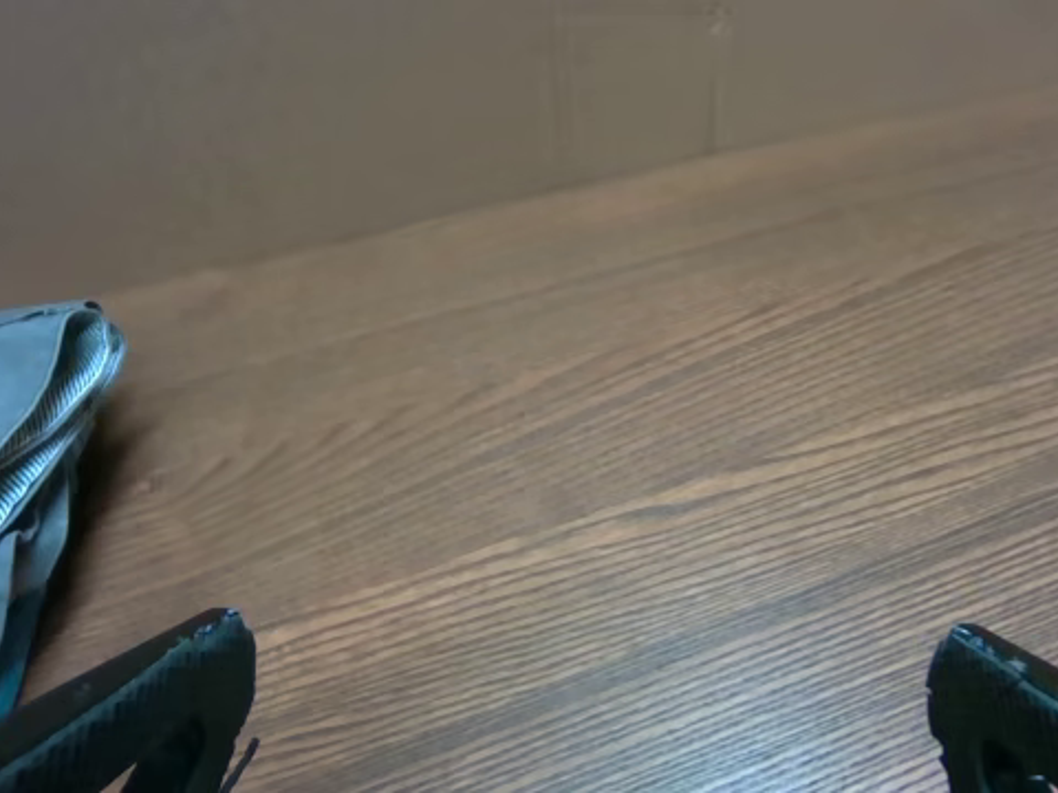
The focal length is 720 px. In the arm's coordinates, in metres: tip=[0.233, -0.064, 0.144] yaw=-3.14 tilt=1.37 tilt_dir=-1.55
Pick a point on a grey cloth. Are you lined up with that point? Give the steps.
Grey cloth: pixel (5, 373)
Where the gripper would land if lowered straight down: below the picture
Gap right in the picture: about -0.257 m
Gap up in the picture: about 0.187 m
Picture right, in the arm's axes = (cos(yaw), sin(yaw)) = (cos(-3.14), sin(-3.14)) = (-1.000, -0.002)
Picture up, in the arm's axes = (-sin(yaw), cos(yaw)) = (0.002, -1.000)
Move = gap right * picture right + gap up * picture up = -0.257 * (-1.000, -0.002) + 0.187 * (0.002, -1.000) = (0.257, -0.186) m
Goal = tip + move = (0.233, -0.064) + (0.257, -0.186) = (0.490, -0.250) m
Distance to move = sqrt(0.257^2 + (-0.186)^2) = 0.317 m
Lined up (within 0.02 m)? 0.317 >= 0.02, so no
